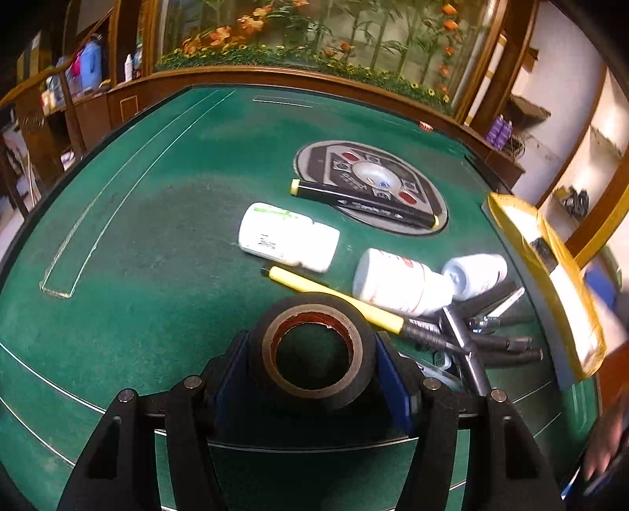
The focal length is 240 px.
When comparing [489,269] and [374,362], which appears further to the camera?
[489,269]

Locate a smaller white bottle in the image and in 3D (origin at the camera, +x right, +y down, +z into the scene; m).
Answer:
(478,275), at (0.131, 0.003, 0.156)

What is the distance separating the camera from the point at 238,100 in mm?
381

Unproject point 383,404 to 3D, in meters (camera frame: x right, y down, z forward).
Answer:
(0.041, 0.075, 0.118)

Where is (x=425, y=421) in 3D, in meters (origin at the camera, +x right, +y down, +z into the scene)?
(0.039, 0.050, 0.063)

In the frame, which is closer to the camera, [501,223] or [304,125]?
[501,223]

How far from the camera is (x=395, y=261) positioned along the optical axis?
0.135 meters

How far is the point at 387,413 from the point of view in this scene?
0.115 m

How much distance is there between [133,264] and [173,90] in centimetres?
131.5

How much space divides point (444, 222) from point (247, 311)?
0.751 ft

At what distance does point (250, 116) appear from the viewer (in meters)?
0.324

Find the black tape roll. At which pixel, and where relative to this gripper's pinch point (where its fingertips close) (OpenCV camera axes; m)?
(313, 350), offset (0.002, 0.010, 0.000)

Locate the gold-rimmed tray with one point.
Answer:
(550, 275)

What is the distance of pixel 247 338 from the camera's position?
0.112 m

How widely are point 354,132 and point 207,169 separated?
261 millimetres

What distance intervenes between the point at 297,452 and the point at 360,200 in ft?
0.645

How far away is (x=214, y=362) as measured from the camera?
0.293 feet

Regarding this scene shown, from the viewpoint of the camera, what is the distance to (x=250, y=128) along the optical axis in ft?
0.955

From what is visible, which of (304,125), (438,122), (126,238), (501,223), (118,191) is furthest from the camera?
(438,122)

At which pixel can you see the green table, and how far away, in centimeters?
(157,244), 15.1 centimeters

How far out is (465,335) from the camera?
12.3 centimetres
